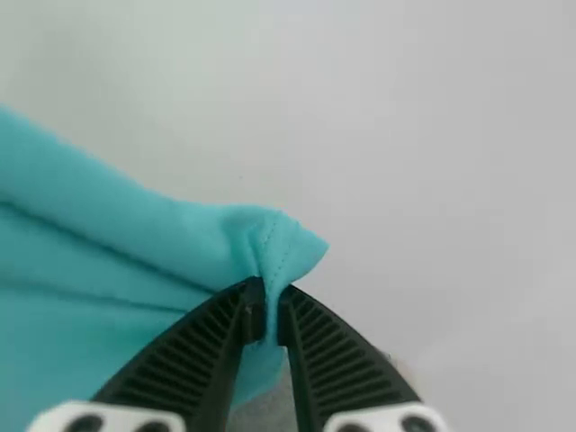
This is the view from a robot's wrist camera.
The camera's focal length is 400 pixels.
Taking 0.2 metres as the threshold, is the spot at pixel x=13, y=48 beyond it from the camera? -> yes
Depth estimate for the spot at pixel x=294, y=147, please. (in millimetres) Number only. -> 430
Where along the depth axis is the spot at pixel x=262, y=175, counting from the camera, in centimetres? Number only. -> 46.5
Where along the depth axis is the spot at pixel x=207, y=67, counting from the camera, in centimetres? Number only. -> 39.7
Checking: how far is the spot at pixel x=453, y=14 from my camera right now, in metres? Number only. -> 0.367
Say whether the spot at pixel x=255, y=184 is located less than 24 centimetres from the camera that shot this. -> no
